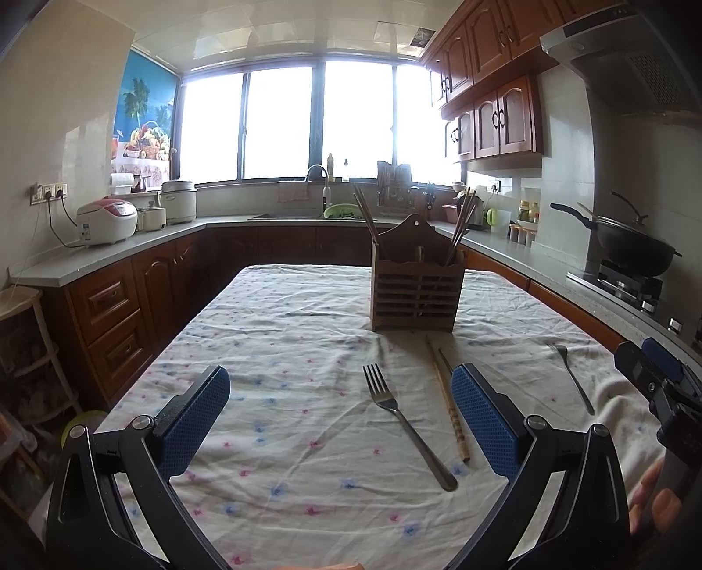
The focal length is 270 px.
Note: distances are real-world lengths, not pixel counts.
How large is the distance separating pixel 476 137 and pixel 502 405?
5.929 ft

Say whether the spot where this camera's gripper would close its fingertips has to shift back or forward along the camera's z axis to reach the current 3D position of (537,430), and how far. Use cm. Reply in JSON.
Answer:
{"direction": "back", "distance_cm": 7.5}

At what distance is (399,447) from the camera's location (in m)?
0.21

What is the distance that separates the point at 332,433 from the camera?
230mm

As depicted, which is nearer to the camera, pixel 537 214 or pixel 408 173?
pixel 537 214

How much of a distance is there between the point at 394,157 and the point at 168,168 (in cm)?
203.4

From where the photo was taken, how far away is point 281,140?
81.36 inches

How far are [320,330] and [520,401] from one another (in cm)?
31.0

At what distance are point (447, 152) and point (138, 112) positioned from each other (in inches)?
97.42

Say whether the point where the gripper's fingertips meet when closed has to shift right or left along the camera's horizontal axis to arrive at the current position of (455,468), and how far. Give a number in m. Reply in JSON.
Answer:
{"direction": "right", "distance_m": 0.104}

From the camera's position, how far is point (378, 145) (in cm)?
207.1

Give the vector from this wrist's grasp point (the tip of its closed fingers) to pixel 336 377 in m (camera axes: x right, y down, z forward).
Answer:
(-0.002, 0.073, 0.182)

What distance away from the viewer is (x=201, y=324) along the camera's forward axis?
421mm

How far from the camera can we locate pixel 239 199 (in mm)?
2043

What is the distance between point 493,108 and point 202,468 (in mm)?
1799

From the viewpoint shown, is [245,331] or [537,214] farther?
[537,214]

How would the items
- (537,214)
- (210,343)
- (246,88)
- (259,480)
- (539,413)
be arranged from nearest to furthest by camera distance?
(259,480)
(539,413)
(210,343)
(537,214)
(246,88)

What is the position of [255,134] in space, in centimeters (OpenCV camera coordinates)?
(-73.0, -134.8, 204.0)

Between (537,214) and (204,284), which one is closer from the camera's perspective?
(537,214)

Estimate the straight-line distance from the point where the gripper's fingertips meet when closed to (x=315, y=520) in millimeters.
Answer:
136

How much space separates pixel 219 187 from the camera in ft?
6.62

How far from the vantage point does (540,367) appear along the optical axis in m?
0.31

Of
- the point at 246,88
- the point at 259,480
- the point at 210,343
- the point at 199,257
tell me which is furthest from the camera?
the point at 246,88

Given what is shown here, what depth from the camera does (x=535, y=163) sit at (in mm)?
1054

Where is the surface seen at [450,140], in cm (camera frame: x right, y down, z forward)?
(87.1, -113.9, 174.5)

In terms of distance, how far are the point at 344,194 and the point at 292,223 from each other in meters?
0.65

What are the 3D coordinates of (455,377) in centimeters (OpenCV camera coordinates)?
(5.1, 3.9, 10.5)
